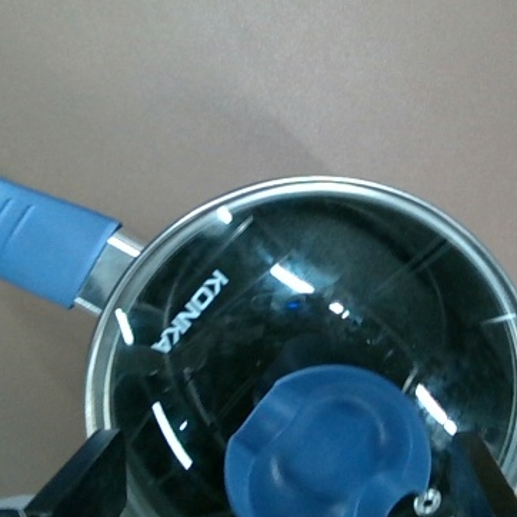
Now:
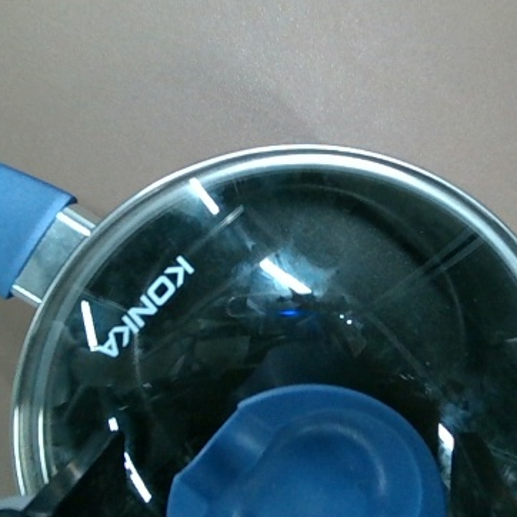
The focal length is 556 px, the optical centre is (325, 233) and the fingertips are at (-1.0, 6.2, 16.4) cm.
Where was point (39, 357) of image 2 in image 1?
[106, 356]
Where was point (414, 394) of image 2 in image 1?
[405, 370]
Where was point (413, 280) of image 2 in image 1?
[400, 275]
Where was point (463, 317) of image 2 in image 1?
[444, 305]
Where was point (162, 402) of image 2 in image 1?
[204, 384]
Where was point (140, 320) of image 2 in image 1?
[187, 322]
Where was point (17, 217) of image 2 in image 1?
[79, 243]
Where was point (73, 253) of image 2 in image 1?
[127, 271]
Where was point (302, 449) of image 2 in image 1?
[322, 413]
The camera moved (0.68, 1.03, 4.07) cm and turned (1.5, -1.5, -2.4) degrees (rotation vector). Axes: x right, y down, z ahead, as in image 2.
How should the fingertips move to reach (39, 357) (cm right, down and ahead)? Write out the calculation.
Same point in image 1: (106, 356)
Lens distortion: small
Without the rotation = (106, 356) rotated by (-1.5, 1.5, 2.4) degrees = (116, 361)
Parallax in x = 116 - 39 = 77 px
Pixels from centre = 116 - 325 = -209 px
Depth = (focal length · move right - pixels from centre · move ahead) / parallax = (556 · 0.68 - (-209) · 4.07) / 77 = (378.08 - (-850.63)) / 77 = 1228.71 / 77 = 16.0 cm
Right of the camera = (x - centre x) · depth / focal length = (39 - 325) · 16.0 / 556 = -8.2 cm
Down from the camera = (y - centre y) · depth / focal length = (357 - 233) · 16.0 / 556 = 3.6 cm
From the fingertips = (right, down, depth) - fingertips = (-8.2, 3.6, 16.0) - (-1.0, 6.2, 16.4) = (-7.2, -2.6, -0.4) cm
Would the fingertips close on that exact spot? no
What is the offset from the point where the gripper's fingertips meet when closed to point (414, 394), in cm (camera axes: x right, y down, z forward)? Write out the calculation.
Same point in image 1: (405, 370)
Lens distortion: small
Without the rotation = (405, 370) rotated by (-1.5, 1.5, 2.4) degrees = (414, 390)
Parallax in y = 390 - 394 = -4 px, too small to triangulate
Depth by eye ≈ 16.3 cm
Right of the camera = (x - centre x) · depth / focal length = (414 - 325) · 16.3 / 556 = 2.6 cm
Down from the camera = (y - centre y) · depth / focal length = (394 - 233) · 16.3 / 556 = 4.7 cm
From the fingertips = (right, down, depth) - fingertips = (2.6, 4.7, 16.3) - (-1.0, 6.2, 16.4) = (3.6, -1.5, -0.1) cm
Would the fingertips close on that exact spot? maybe
